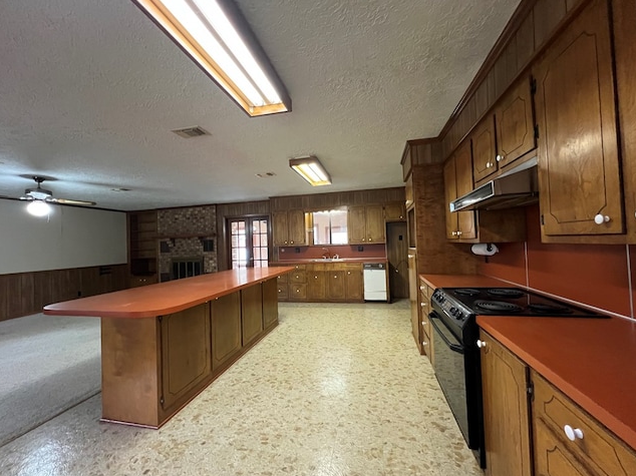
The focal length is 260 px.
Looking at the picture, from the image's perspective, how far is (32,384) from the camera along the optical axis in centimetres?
262

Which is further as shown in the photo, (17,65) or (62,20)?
(17,65)

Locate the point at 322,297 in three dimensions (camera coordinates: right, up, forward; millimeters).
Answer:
(99, -1306, 5845)

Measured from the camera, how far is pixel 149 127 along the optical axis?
97.1 inches

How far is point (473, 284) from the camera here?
2390 millimetres

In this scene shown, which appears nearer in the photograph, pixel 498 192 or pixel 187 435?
pixel 498 192

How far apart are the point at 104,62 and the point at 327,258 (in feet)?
17.2

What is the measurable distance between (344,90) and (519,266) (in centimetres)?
201

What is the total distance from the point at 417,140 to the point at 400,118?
641 millimetres

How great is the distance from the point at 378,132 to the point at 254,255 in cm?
504

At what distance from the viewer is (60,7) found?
123 centimetres

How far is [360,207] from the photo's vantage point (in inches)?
234

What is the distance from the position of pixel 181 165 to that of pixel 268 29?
278 centimetres

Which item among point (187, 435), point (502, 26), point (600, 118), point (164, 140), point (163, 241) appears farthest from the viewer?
point (163, 241)

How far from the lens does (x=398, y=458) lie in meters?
1.61

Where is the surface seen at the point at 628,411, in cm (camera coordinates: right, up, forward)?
(74, -41, 63)

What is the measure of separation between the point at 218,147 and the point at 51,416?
2.79 m

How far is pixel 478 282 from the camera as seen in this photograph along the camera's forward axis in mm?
2476

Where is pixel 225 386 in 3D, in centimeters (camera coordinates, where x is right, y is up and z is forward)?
(-87, -140, 249)

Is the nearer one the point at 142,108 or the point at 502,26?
the point at 502,26

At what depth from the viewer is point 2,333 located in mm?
4294

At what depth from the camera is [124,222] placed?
7.70 m

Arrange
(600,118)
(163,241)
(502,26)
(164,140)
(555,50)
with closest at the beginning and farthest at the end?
(600,118) < (555,50) < (502,26) < (164,140) < (163,241)
